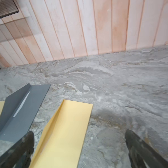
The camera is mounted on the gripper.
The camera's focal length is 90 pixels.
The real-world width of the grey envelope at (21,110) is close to 12.7 cm.
